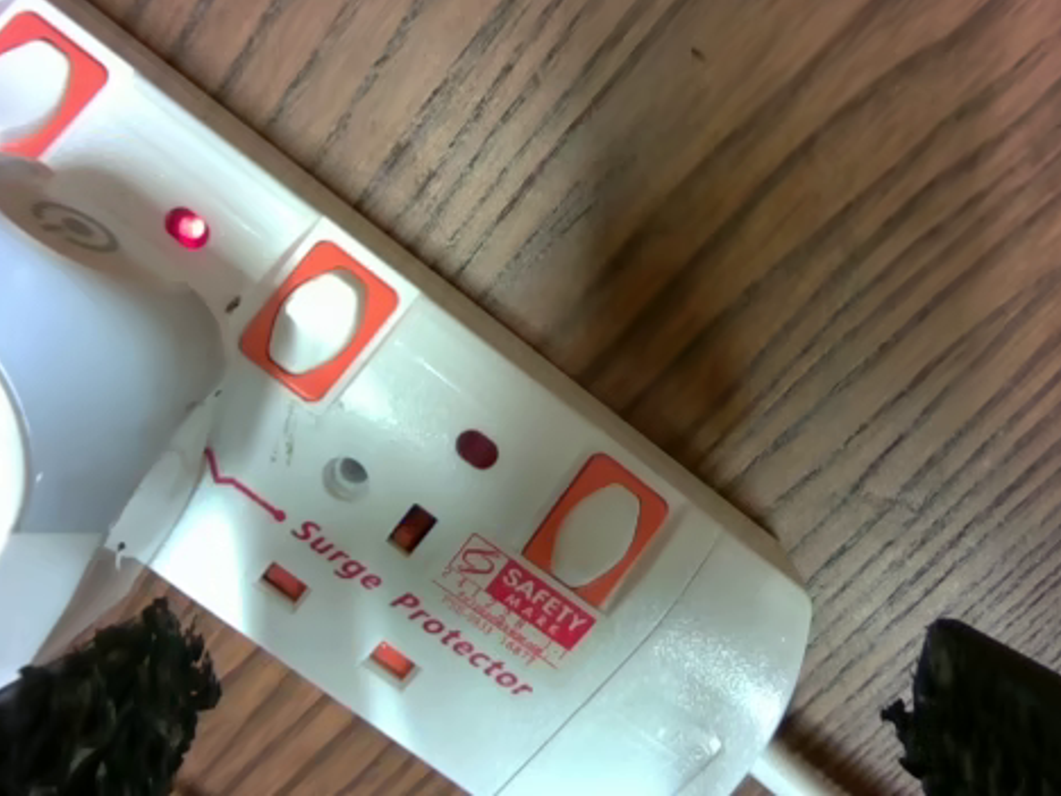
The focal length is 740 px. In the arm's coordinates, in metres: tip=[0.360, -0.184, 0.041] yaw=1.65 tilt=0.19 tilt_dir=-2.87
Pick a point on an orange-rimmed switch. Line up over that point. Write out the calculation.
Orange-rimmed switch: at (601, 524)
Going straight down, the gripper lands at: (567, 567)
Gap right in the image ≈ 0.006 m
Gap up in the image ≈ 0.007 m
Image right, in the arm's axes = (cos(yaw), sin(yaw)) = (cos(1.65), sin(1.65)) = (-0.079, 0.997)
Image up, in the arm's axes = (-sin(yaw), cos(yaw)) = (-0.997, -0.079)
Move = gap right · image right + gap up · image up = 0.006 · (-0.079, 0.997) + 0.007 · (-0.997, -0.079) = (-0.007, 0.005) m
Target = tip + move = (0.360, -0.184) + (-0.007, 0.005) = (0.353, -0.179) m
Length of the move = √((-0.007)² + 0.005²) = 0.009 m
Already lined up (within 0.02 m)? 0.009 < 0.02, so yes
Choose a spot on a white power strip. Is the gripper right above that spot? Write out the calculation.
White power strip: at (440, 534)
Going straight down, the gripper lands at: (567, 567)
Gap right in the image ≈ -0.020 m
Gap up in the image ≈ 0.005 m
Image right, in the arm's axes = (cos(yaw), sin(yaw)) = (cos(1.65), sin(1.65)) = (-0.079, 0.997)
Image up, in the arm's axes = (-sin(yaw), cos(yaw)) = (-0.997, -0.079)
Move = gap right · image right + gap up · image up = -0.020 · (-0.079, 0.997) + 0.005 · (-0.997, -0.079) = (-0.003, -0.020) m
Target = tip + move = (0.360, -0.184) + (-0.003, -0.020) = (0.357, -0.204) m
Length of the move = √((-0.003)² + (-0.020)²) = 0.02022 m
Lined up (within 0.02 m)? 0.02022 ≥ 0.02, so no
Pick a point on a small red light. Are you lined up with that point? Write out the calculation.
Small red light: at (189, 227)
Going straight down, the gripper lands at: (567, 567)
Gap right in the image ≈ -0.057 m
Gap up in the image ≈ 0.053 m
Image right, in the arm's axes = (cos(yaw), sin(yaw)) = (cos(1.65), sin(1.65)) = (-0.079, 0.997)
Image up, in the arm's axes = (-sin(yaw), cos(yaw)) = (-0.997, -0.079)
Move = gap right · image right + gap up · image up = -0.057 · (-0.079, 0.997) + 0.053 · (-0.997, -0.079) = (-0.048, -0.061) m
Target = tip + move = (0.360, -0.184) + (-0.048, -0.061) = (0.312, -0.245) m
Length of the move = √((-0.048)² + (-0.061)²) = 0.078 m
Lined up (within 0.02 m)? 0.078 ≥ 0.02, so no
